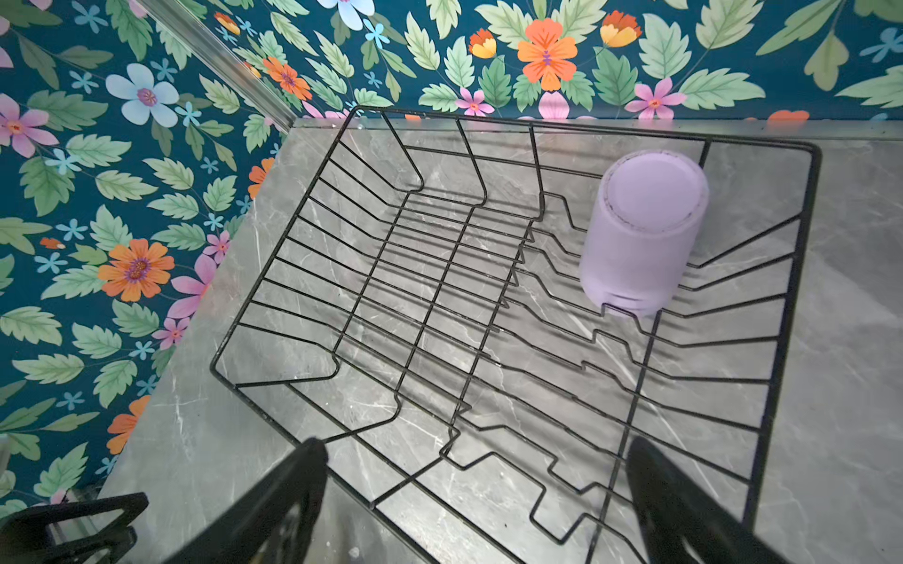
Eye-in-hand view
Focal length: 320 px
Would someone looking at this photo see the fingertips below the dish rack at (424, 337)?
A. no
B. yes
B
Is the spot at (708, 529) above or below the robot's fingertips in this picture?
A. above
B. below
B
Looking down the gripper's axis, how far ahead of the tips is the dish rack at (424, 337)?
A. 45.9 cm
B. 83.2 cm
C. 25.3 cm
C
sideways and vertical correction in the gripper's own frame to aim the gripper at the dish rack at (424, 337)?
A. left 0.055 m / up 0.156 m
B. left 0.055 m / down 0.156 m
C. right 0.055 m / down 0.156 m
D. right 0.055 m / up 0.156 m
B
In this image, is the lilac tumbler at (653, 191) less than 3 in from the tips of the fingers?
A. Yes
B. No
B
